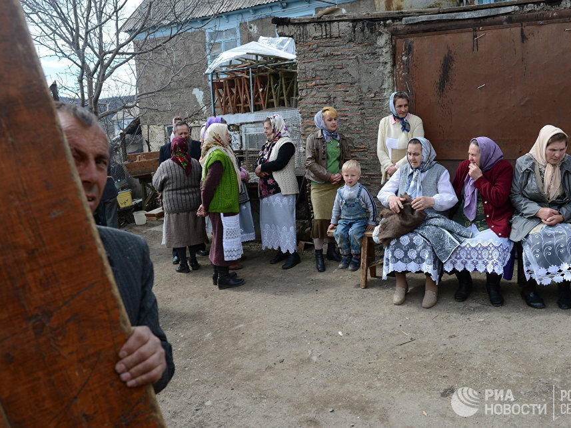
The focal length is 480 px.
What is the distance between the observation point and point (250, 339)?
4.45 meters

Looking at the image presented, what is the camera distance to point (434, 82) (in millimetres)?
5987

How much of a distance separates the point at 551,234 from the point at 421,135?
2.06 meters

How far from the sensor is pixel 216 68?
39.4 ft

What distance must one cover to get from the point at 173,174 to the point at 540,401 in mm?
4904

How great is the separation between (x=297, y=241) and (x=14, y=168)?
21.8 ft

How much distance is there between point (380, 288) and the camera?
213 inches

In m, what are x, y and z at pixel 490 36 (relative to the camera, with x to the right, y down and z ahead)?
(2.40, -2.09, 5.57)

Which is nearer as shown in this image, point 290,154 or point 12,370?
point 12,370

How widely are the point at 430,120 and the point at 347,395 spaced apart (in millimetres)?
3971

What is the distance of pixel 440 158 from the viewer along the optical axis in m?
6.14

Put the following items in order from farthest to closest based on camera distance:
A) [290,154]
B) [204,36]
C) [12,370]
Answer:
1. [204,36]
2. [290,154]
3. [12,370]

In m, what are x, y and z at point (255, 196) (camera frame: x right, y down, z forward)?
(-0.50, -0.29, 7.89)

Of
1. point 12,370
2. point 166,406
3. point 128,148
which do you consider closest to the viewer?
point 12,370

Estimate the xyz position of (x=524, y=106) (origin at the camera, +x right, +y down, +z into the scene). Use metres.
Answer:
(2.78, -1.26, 5.51)

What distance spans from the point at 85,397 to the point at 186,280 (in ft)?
18.7

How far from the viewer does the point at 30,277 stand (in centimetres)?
81

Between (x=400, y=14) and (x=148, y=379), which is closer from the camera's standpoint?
(x=148, y=379)

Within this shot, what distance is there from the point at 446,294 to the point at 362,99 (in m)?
2.80

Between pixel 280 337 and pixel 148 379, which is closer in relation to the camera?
pixel 148 379

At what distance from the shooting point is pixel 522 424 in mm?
2864

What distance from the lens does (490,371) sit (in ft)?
11.3

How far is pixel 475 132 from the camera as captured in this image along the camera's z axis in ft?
19.2
